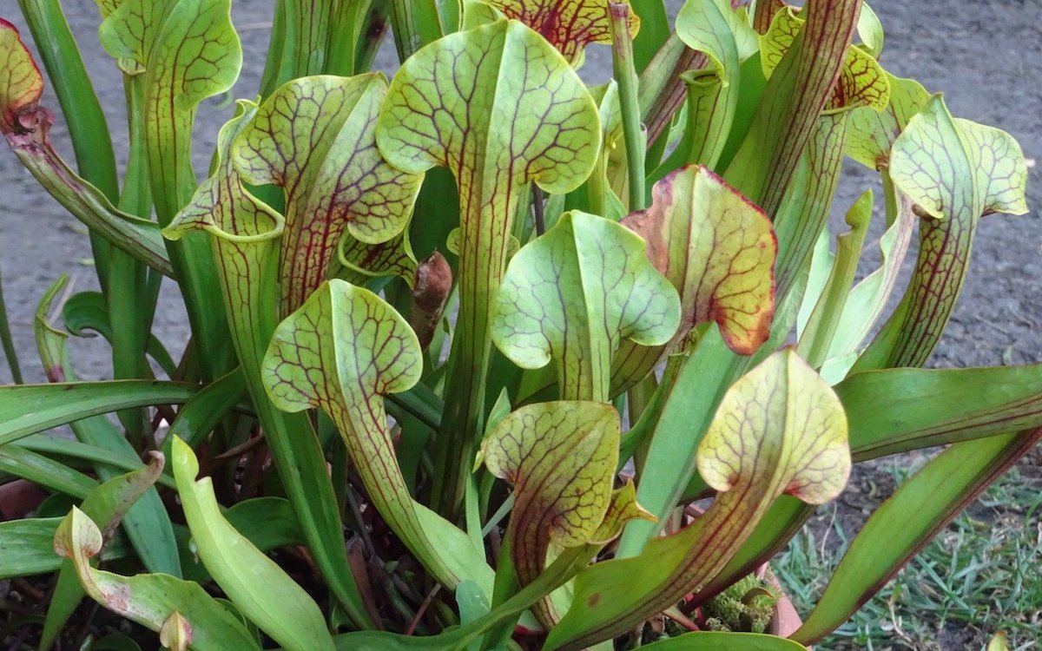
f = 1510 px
### Which of the green stalk seen at (130, 269) and the broad green leaf seen at (252, 339) is the camera farther from?
(a) the green stalk
(b) the broad green leaf
a

### Depth reading at the moss clump seen at (741, 606)?
(a) 52.5 cm
(b) 166.5 cm
(c) 93.5 cm
c

### Length of the straight line joining the broad green leaf seen at (252, 339) and the moss clump seen at (741, 606)?
(a) 53.0 cm
(b) 36.2 cm
(c) 77.6 cm
b

### What's the length of the vector from the green stalk seen at (130, 269) to the spot at pixel (683, 230)?
(a) 19.6 cm
(b) 37.5 cm
(c) 71.7 cm
(d) 10.3 cm
b

### How distant is the spot at pixel (303, 270) from the spot at pixel (471, 170)?
(a) 6.6 cm
(b) 4.0 cm
(c) 10.8 cm
c

### How far is the spot at pixel (303, 270) from where the picture was taken?
(a) 169.3 cm
(b) 51.3 cm
(c) 76.4 cm
(d) 113.7 cm
c

### Give me the range from the camera to the spot at pixel (412, 517).
(a) 76.9 cm
(b) 159.7 cm
(c) 37.0 cm
a

